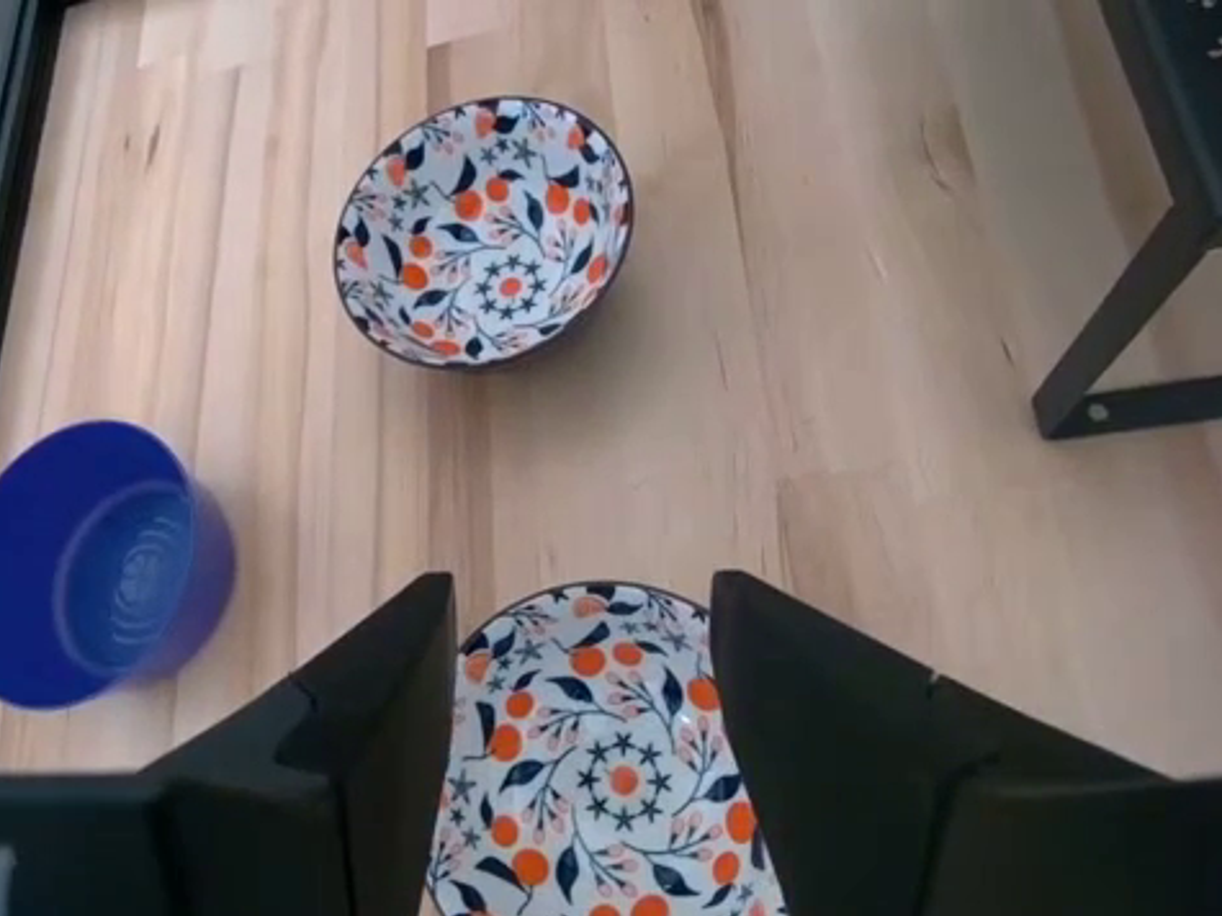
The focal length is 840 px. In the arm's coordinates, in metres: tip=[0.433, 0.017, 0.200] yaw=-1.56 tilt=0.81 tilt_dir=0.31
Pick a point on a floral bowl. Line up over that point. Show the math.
Floral bowl: at (603, 757)
Where the gripper would land: (718, 756)
Error right in the picture ~ -0.038 m
Error up in the picture ~ -0.001 m
Picture right, in the arm's axes = (cos(yaw), sin(yaw)) = (cos(-1.56), sin(-1.56)) = (0.011, -1.000)
Picture up, in the arm's axes = (-sin(yaw), cos(yaw)) = (1.000, 0.011)
Move = error right * picture right + error up * picture up = -0.038 * (0.011, -1.000) + (-0.001) * (1.000, 0.011) = (-0.001, 0.038) m
New position = tip + move = (0.433, 0.017) + (-0.001, 0.038) = (0.432, 0.055) m
Length of the move = sqrt((-0.001)**2 + 0.038**2) = 0.038 m
Lined up before moving (within 0.02 m)? 0.038 >= 0.02, so no
